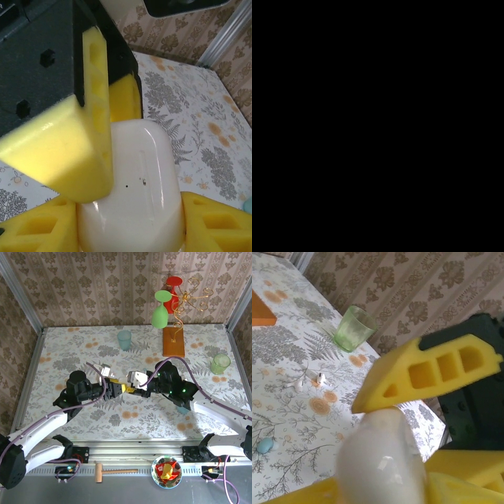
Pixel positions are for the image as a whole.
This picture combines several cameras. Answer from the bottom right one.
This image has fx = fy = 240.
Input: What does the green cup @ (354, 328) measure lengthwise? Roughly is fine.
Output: About 4 inches.
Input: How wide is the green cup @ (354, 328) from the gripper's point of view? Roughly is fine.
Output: About 3 inches.
